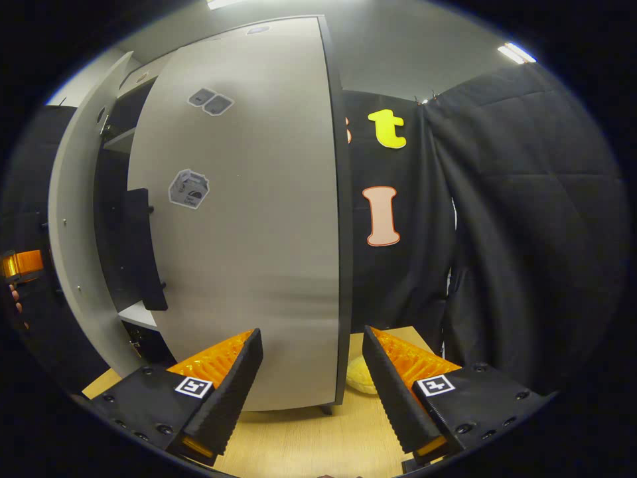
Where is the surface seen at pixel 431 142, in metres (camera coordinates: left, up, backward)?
(-0.611, 0.591, -0.909)

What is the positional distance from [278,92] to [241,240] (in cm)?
20.5

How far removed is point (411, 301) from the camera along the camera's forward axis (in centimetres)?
96.3

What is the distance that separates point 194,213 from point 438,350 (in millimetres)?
1135

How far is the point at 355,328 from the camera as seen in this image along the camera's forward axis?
0.953m

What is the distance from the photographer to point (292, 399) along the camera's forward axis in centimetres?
28.4

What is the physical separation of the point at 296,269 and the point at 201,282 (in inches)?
4.54

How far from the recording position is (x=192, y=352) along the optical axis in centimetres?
23.3

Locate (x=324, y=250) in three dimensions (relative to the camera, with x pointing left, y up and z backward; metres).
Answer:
(-0.007, -0.015, -0.233)

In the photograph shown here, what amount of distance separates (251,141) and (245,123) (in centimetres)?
2.8

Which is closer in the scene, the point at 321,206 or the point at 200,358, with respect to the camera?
the point at 200,358

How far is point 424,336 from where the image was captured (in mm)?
856

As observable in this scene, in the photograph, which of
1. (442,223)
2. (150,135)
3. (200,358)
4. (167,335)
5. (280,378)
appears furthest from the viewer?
(442,223)

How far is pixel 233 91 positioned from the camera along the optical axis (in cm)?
18.0

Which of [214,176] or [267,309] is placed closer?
[214,176]

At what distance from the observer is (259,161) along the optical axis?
0.204m

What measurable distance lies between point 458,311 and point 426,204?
1.943ft

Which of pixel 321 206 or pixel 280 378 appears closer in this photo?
pixel 321 206

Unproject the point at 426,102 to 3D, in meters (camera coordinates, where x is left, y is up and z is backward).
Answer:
(-0.633, 0.902, -0.862)

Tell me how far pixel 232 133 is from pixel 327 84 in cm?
13.7

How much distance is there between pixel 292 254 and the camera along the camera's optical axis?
22.8 cm

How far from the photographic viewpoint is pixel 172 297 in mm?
210

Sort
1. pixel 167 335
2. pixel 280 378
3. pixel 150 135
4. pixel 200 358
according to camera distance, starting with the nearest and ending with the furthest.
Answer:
pixel 200 358, pixel 150 135, pixel 167 335, pixel 280 378
